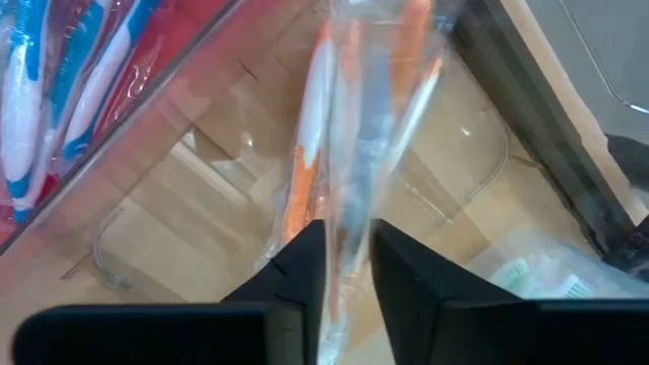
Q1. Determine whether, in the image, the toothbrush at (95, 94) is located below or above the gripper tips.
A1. above

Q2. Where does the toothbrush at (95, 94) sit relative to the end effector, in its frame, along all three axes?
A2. left: 112 millimeters; up: 40 millimeters; forward: 54 millimeters

